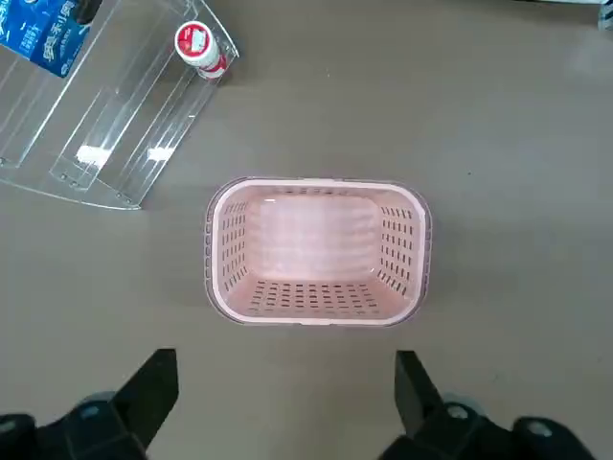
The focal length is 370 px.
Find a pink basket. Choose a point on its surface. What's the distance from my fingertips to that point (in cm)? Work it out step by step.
Where the fingertips would meet: at (288, 356), depth ≈ 15.6 cm
Pink basket: at (316, 181), depth ≈ 49.1 cm
Ahead = object depth - fingertip depth = 49.1 - 15.6 = 33.5 cm
Right of the fingertips ≈ 1.9 cm
Down from the fingertips ≈ -12.1 cm
Straight-line distance = sqrt(ahead^2 + right^2 + down^2) = sqrt(33.5^2 + 1.9^2 + (-12.1)^2) = 35.7 cm
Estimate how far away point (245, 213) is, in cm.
63.5
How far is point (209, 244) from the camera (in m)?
0.489
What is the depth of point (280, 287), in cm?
63.7
